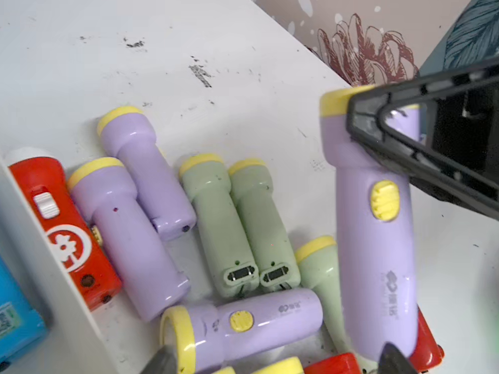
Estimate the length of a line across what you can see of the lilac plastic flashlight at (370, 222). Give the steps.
Real size ≈ 3.4 cm
Edge pixels: (336, 227), (412, 218)
Apparent size = √((412 − 336)² + (227 − 218)²) = 77 px
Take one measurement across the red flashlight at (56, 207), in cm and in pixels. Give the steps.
Real size ≈ 11.9 cm
Edge pixels: (24, 147), (107, 301)
Apparent size = √((107 − 24)² + (301 − 147)²) = 175 px
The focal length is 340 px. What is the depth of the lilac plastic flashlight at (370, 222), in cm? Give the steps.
Depth = focal length × real size ÷ apparent size = 340 × 3.4 ÷ 77 = 15.0 cm
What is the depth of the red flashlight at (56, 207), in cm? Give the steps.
Depth = focal length × real size ÷ apparent size = 340 × 11.9 ÷ 175 = 23.1 cm
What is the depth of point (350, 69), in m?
0.72
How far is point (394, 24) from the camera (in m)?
0.63
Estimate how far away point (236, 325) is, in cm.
23.0
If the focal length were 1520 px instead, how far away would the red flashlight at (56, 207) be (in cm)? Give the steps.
Depth = focal length × real size ÷ apparent size = 1520 × 11.9 ÷ 175 = 103.4 cm
